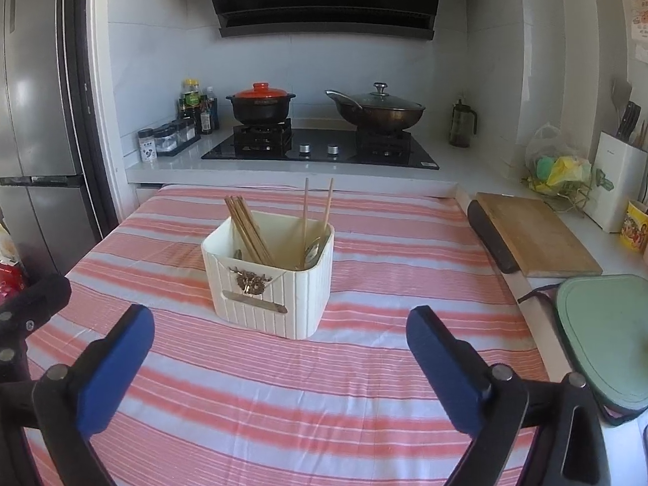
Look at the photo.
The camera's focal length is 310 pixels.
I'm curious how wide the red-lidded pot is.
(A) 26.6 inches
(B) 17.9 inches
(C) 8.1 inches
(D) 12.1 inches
C
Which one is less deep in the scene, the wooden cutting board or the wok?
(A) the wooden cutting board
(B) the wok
A
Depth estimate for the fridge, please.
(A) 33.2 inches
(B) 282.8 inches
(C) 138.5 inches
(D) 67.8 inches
A
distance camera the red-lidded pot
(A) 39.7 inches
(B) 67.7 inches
A
